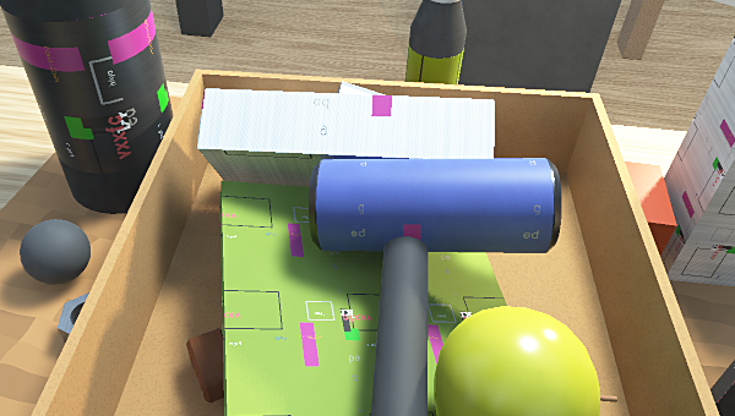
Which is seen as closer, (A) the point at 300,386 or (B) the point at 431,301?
(A) the point at 300,386

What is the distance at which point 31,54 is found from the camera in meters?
0.373

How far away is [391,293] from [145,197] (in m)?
0.161

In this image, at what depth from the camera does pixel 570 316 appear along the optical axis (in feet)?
1.345

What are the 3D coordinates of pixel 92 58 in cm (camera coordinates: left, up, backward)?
(16.7, 9.1, -37.4)

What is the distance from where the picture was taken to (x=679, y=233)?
0.424 m

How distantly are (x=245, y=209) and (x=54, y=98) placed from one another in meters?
0.145

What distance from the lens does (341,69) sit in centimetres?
207.4

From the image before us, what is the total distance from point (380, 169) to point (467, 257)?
9.8 cm

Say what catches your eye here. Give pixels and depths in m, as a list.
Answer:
- box (333, 131): 0.371 m
- bottle (437, 29): 0.472 m
- can (436, 204): 0.334 m
- ball (55, 251): 0.384 m

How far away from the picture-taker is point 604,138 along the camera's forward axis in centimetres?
43.3

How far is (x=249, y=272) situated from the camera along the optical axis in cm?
34.8

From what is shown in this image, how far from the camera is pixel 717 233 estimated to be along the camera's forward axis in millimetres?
406

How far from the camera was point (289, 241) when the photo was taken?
1.222 feet

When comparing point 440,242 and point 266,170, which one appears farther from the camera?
point 266,170

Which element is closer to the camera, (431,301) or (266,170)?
(431,301)

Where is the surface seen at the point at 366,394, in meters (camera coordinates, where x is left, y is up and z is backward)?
(0.001, -0.094, -0.314)

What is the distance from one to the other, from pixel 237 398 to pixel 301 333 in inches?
2.00
